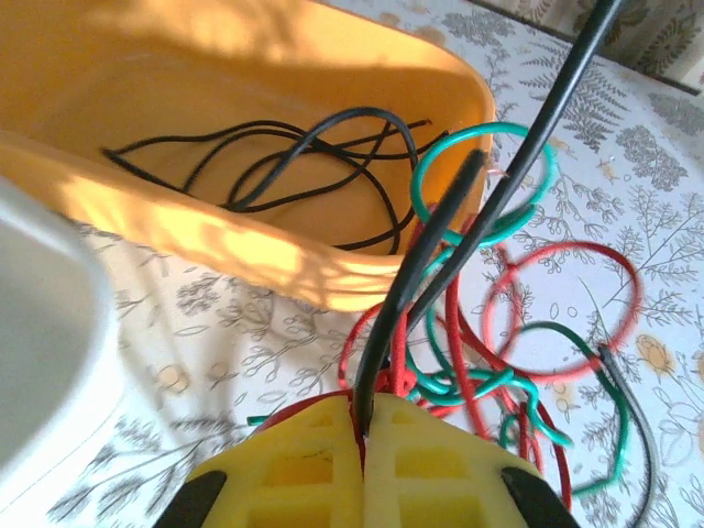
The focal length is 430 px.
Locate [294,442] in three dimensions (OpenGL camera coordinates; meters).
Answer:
(-0.010, -0.030, -0.072)

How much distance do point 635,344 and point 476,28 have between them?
1.029ft

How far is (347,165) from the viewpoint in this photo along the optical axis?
0.857 ft

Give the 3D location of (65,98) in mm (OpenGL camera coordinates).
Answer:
(-163, 93, -237)

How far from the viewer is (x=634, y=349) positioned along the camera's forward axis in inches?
9.12

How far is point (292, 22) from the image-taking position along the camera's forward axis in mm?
241

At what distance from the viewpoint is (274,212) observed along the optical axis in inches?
9.11

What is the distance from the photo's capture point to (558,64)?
15.23 inches

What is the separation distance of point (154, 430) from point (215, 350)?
3.9cm

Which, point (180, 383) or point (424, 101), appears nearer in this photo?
point (180, 383)

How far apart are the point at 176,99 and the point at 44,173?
12.2cm

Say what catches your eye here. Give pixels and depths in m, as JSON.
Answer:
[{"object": "smooth orange plastic tray", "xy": [220, 66], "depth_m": 0.274}, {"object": "floral table", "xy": [616, 165], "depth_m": 0.320}]

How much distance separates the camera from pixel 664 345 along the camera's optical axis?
0.777 feet

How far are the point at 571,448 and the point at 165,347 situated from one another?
189mm

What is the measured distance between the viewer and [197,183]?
233mm

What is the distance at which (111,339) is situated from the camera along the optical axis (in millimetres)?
126

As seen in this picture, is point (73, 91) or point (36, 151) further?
point (73, 91)

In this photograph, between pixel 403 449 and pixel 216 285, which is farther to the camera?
pixel 216 285
